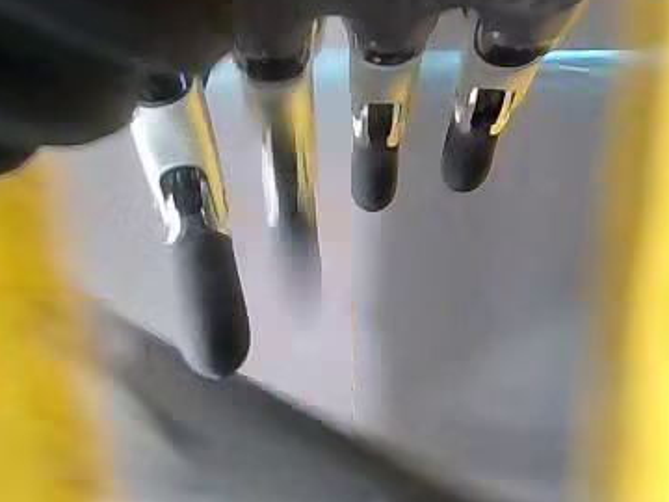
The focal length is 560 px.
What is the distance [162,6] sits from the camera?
0.183 ft

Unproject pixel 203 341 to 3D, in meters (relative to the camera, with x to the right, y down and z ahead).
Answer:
(-0.028, 0.019, 0.119)

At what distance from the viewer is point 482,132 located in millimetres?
151

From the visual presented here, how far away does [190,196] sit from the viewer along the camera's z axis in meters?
0.119

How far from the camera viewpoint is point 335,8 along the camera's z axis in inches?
2.92

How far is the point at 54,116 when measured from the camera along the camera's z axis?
0.063m

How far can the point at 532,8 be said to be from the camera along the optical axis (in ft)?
0.261

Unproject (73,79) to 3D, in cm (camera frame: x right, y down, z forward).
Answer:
(-2.8, -1.8, 6.1)

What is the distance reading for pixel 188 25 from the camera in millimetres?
60

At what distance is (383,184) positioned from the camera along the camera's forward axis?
0.166m

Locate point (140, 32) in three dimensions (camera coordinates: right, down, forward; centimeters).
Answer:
(-2.0, -2.2, 5.8)

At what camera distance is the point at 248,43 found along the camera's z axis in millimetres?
74
